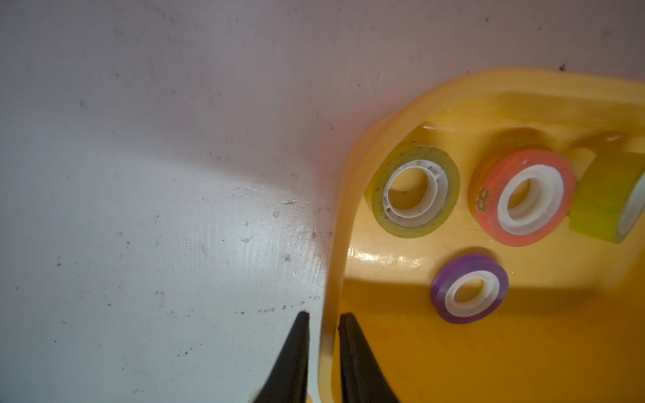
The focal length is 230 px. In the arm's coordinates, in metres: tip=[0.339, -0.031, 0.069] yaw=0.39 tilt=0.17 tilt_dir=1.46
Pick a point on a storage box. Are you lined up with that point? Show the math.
Storage box: at (328, 348)
Spot straight below the gripper: (322, 326)
Gap right in the picture ≈ 0.002 m
Gap up in the picture ≈ 0.002 m
Picture right, in the arm's axes = (cos(yaw), sin(yaw)) = (cos(0.39), sin(0.39)) = (0.925, 0.380)
Picture up, in the arm's axes = (-sin(yaw), cos(yaw)) = (-0.380, 0.925)
Move = gap right * picture right + gap up * picture up = 0.002 * (0.925, 0.380) + 0.002 * (-0.380, 0.925) = (0.001, 0.003) m
Target = tip + move = (0.339, -0.031) + (0.001, 0.003) = (0.340, -0.028) m
Length of the move = sqrt(0.001^2 + 0.003^2) = 0.003 m
Lined up (within 0.02 m)? 0.003 < 0.02, so yes
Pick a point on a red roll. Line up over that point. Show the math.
Red roll: at (489, 209)
Spot straight below the gripper: (322, 326)
Gap right in the picture ≈ 0.102 m
Gap up in the picture ≈ 0.032 m
Picture right, in the arm's axes = (cos(yaw), sin(yaw)) = (cos(0.39), sin(0.39)) = (0.925, 0.380)
Picture up, in the arm's axes = (-sin(yaw), cos(yaw)) = (-0.380, 0.925)
Move = gap right * picture right + gap up * picture up = 0.102 * (0.925, 0.380) + 0.032 * (-0.380, 0.925) = (0.082, 0.068) m
Target = tip + move = (0.339, -0.031) + (0.082, 0.068) = (0.421, 0.037) m
Length of the move = sqrt(0.082^2 + 0.068^2) = 0.107 m
Lined up before moving (within 0.02 m)? 0.107 >= 0.02, so no
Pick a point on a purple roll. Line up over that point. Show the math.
Purple roll: at (440, 289)
Spot straight below the gripper: (322, 326)
Gap right in the picture ≈ 0.089 m
Gap up in the picture ≈ -0.030 m, ignoring height (the point only appears above the landing spot because of the viewpoint)
Picture right, in the arm's axes = (cos(yaw), sin(yaw)) = (cos(0.39), sin(0.39)) = (0.925, 0.380)
Picture up, in the arm's axes = (-sin(yaw), cos(yaw)) = (-0.380, 0.925)
Move = gap right * picture right + gap up * picture up = 0.089 * (0.925, 0.380) + (-0.030) * (-0.380, 0.925) = (0.094, 0.006) m
Target = tip + move = (0.339, -0.031) + (0.094, 0.006) = (0.433, -0.025) m
Length of the move = sqrt(0.094^2 + 0.006^2) = 0.094 m
Lined up before moving (within 0.02 m)? 0.094 >= 0.02, so no
